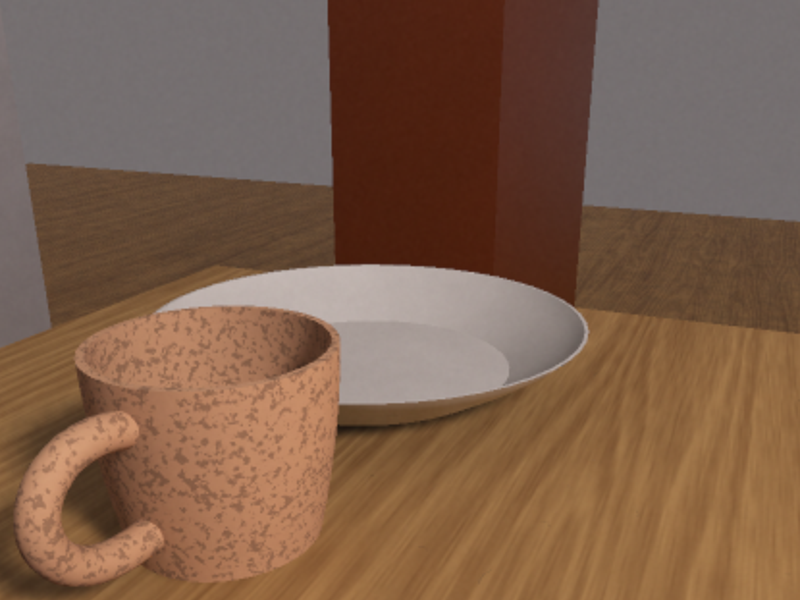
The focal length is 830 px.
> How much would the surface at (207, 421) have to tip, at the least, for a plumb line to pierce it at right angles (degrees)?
88
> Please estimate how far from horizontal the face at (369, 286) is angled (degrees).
35
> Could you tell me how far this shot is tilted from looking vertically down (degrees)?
74
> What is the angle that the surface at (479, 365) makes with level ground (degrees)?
0
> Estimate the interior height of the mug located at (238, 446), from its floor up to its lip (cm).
5.6
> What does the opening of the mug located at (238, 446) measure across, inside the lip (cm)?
6.7
